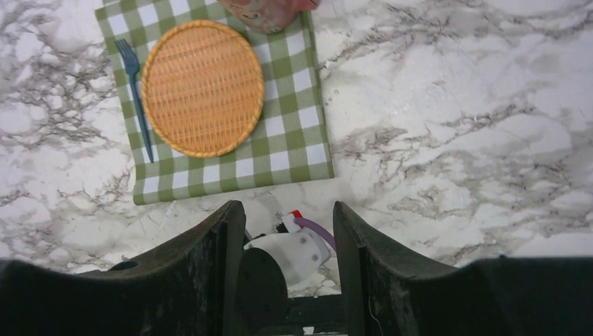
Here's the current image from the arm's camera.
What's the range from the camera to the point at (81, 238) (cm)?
Somewhere near 50.9 cm.
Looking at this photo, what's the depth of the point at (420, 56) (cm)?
Depth: 36.3 cm.
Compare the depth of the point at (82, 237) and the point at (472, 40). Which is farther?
My answer is the point at (82, 237).
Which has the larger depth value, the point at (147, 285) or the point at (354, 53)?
The point at (354, 53) is further away.
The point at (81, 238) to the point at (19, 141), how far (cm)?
19.4 cm
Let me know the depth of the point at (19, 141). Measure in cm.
Close to 50.8 cm.
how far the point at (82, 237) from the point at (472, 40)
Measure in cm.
64.7 cm or so.
